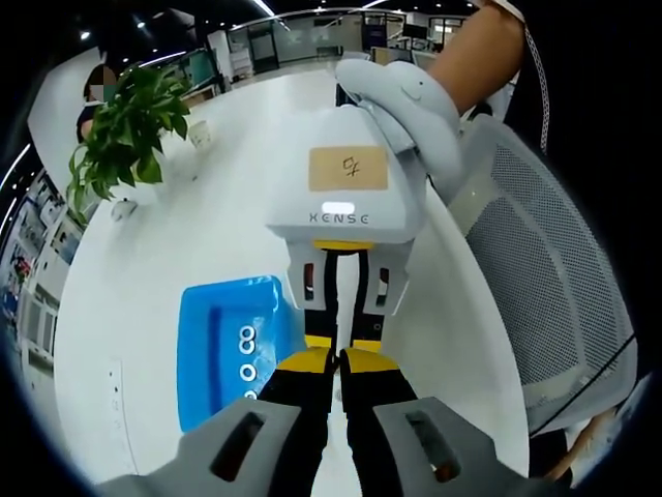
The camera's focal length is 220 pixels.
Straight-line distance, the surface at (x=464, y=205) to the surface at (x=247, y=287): three hundred forty-nine millimetres.
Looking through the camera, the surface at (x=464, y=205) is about three hundred twenty millimetres away.
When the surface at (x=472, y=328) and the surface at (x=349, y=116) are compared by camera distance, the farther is the surface at (x=472, y=328).
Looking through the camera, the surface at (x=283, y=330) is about one hundred ninety-nine millimetres away.
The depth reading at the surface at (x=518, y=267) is two hundred twenty-five millimetres.
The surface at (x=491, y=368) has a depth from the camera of one hundred seventy-three millimetres.
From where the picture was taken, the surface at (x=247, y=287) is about two hundred eight millimetres away.
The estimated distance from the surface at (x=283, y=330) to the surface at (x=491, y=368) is two hundred thirty-seven millimetres.
